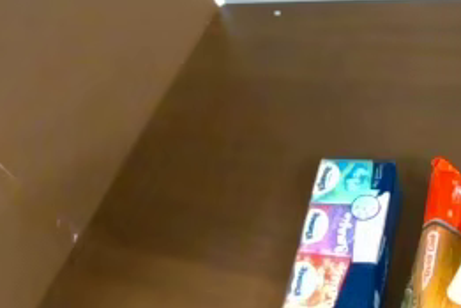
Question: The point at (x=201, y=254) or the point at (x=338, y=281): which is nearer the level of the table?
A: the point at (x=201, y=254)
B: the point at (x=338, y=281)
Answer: A

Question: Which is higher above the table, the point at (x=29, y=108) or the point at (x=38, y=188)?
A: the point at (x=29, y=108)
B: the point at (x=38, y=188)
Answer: A

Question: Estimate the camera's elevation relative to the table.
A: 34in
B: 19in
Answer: B

